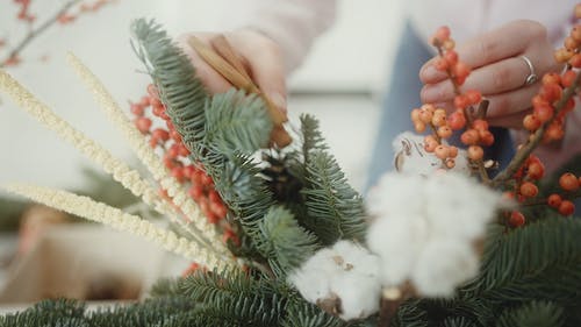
The rowan berry bunch at pixel (x=180, y=160) or the evergreen fir branch at pixel (x=172, y=80): which one is farther away from the camera?
Answer: The rowan berry bunch.
From where this photo was taken, how far away is the dried feathery plume at pixel (x=119, y=221), in metres?
Answer: 0.635 m.
In three-dimensional space, how far apart are the dried feathery plume at pixel (x=119, y=221) and the rowan berry bunch at pixel (x=180, y=160), in metres?
Answer: 0.092 m.
